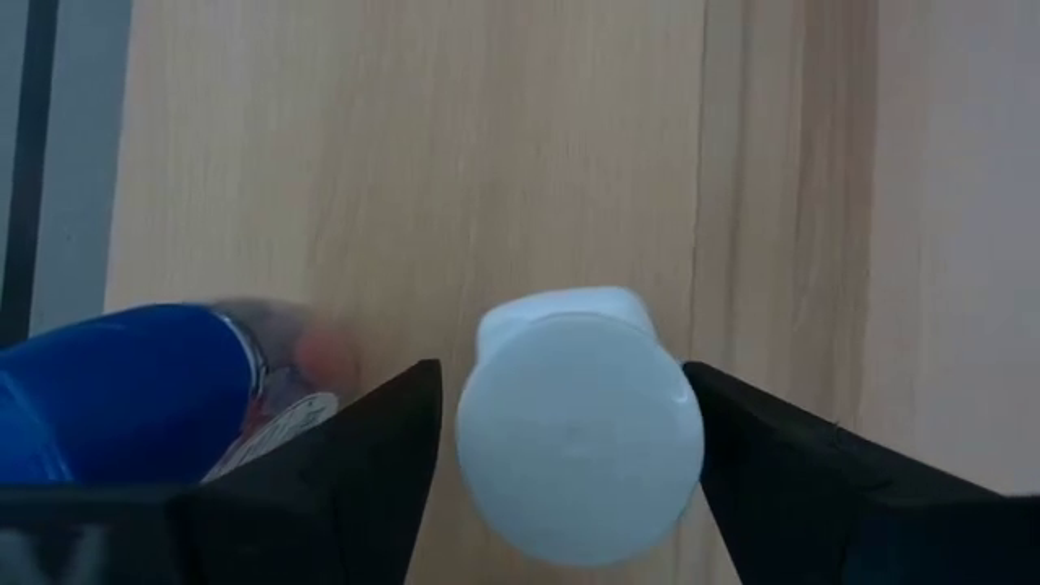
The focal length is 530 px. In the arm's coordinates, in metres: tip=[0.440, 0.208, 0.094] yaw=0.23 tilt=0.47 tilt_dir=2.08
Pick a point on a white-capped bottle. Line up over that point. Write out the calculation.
White-capped bottle: at (579, 426)
Spot straight below the gripper: (572, 388)
Gap right in the picture ≈ 0.002 m
Gap up in the picture ≈ -0.004 m
Picture right, in the arm's axes = (cos(yaw), sin(yaw)) = (cos(0.23), sin(0.23)) = (0.974, 0.228)
Picture up, in the arm's axes = (-sin(yaw), cos(yaw)) = (-0.228, 0.974)
Move = gap right × picture right + gap up × picture up = 0.002 × (0.974, 0.228) + (-0.004) × (-0.228, 0.974) = (0.003, -0.003) m
Target = tip + move = (0.440, 0.208) + (0.003, -0.003) = (0.443, 0.205) m
Distance to move = √(0.003² + (-0.003)²) = 0.004 m
Already lined up (within 0.02 m)? 0.004 < 0.02, so yes
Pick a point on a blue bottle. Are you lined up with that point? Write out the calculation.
Blue bottle: at (124, 390)
Spot straight below the gripper: (572, 388)
Gap right in the picture ≈ -0.073 m
Gap up in the picture ≈ 0.002 m
Picture right, in the arm's axes = (cos(yaw), sin(yaw)) = (cos(0.23), sin(0.23)) = (0.974, 0.228)
Picture up, in the arm's axes = (-sin(yaw), cos(yaw)) = (-0.228, 0.974)
Move = gap right × picture right + gap up × picture up = -0.073 × (0.974, 0.228) + 0.002 × (-0.228, 0.974) = (-0.072, -0.015) m
Target = tip + move = (0.440, 0.208) + (-0.072, -0.015) = (0.368, 0.193) m
Distance to move = √((-0.072)² + (-0.015)²) = 0.074 m
Lined up (within 0.02 m)? 0.074 ≥ 0.02, so no
